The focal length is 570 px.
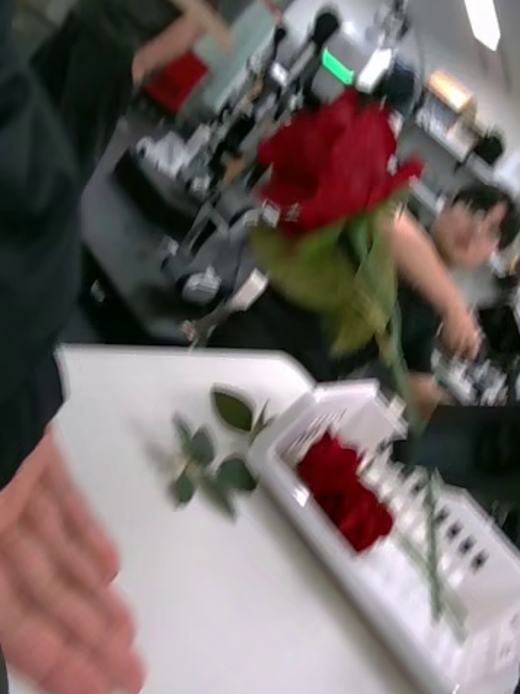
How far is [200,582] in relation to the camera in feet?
1.497

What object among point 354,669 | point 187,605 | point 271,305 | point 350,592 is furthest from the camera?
point 271,305

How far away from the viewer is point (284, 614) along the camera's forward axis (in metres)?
0.501

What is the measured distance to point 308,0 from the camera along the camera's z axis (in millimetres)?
6133

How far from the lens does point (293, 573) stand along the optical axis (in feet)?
1.832

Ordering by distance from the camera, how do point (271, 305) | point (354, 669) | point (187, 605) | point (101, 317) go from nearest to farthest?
point (187, 605), point (354, 669), point (271, 305), point (101, 317)

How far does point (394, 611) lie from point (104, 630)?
388mm

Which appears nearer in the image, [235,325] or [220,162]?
[235,325]

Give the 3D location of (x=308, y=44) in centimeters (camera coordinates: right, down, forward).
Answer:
(17.5, -109.7, 210.8)

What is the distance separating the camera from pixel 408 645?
0.542m

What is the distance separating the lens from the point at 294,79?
2.143 m

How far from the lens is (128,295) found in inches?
85.39

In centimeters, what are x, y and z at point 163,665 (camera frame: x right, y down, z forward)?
(-6.4, 21.4, 37.2)

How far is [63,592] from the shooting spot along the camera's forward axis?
9.69 inches

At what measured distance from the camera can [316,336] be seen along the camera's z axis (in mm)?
1360

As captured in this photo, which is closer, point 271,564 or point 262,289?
point 271,564

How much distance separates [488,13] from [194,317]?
390.4cm

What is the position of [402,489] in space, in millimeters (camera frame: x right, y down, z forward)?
(199, 199, 788)

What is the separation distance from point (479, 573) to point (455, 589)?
0.040 metres

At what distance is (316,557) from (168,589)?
0.230 m

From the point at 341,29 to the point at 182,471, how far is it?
6.586 feet

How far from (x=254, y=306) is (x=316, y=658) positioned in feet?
3.315

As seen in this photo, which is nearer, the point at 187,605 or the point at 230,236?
the point at 187,605
